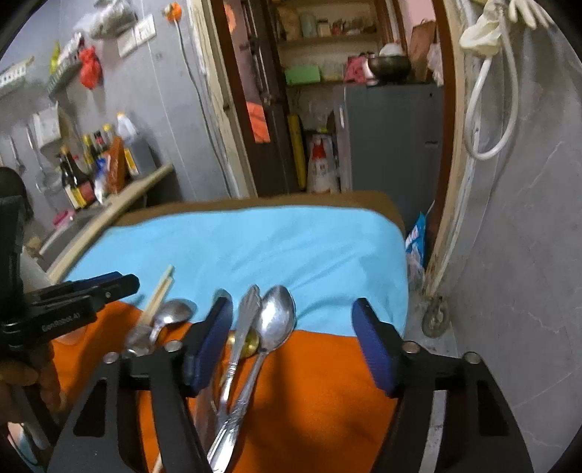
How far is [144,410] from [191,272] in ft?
0.520

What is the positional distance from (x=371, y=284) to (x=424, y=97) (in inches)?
37.40

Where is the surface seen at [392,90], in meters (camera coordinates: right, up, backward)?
(0.410, 0.590, -0.718)

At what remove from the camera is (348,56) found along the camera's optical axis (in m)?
1.334

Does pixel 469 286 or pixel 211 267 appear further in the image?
pixel 469 286

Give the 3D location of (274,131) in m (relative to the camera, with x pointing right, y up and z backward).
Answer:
(-0.100, 0.660, -1.330)

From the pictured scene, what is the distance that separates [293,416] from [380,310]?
11.1 cm

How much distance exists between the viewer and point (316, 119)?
164.2 cm

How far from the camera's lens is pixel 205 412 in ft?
0.380

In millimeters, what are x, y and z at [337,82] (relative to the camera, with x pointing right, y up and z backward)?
(359, 1189, -1451)

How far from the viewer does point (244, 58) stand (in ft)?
3.532

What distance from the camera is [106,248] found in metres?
0.296

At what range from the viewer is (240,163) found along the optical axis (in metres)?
0.681

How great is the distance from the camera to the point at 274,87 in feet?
3.909

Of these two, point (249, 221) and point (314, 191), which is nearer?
point (249, 221)

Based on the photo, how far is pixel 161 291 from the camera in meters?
0.226

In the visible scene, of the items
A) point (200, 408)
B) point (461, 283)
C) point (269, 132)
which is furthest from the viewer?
point (269, 132)

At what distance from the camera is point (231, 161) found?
67.4cm

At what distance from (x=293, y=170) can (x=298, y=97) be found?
629mm

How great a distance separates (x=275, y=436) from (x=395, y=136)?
1032 mm

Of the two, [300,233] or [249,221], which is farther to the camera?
[249,221]

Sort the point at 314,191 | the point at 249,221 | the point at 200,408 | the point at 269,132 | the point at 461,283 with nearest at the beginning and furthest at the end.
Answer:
the point at 200,408 < the point at 249,221 < the point at 461,283 < the point at 269,132 < the point at 314,191

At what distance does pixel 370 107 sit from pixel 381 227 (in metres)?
0.778
